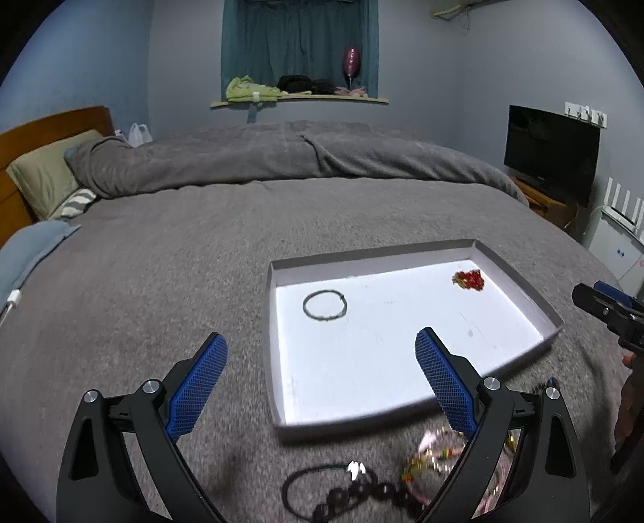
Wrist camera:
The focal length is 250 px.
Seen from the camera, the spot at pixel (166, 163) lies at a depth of 68.5 cm.
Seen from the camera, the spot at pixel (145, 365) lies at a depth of 18.7 cm.
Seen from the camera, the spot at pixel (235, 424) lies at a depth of 15.1 cm.
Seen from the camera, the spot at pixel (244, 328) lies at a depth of 23.9 cm.
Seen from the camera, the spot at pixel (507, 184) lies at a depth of 69.6 cm.
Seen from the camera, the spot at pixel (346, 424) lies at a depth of 12.8 cm.
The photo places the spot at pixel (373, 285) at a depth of 29.0 cm.
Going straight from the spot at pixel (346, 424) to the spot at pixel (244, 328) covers 14.9 cm.
